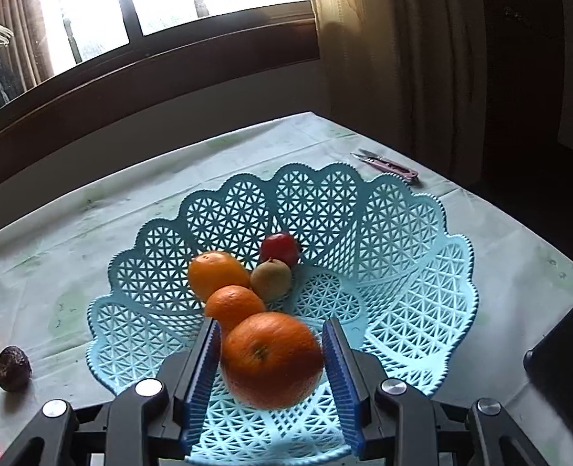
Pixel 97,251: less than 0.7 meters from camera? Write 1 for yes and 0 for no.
1
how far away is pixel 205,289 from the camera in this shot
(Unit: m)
0.200
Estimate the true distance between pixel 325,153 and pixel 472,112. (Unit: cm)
106.3
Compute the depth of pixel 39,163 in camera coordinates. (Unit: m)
0.591
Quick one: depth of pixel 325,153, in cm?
39.6
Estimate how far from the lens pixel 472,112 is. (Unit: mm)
1088
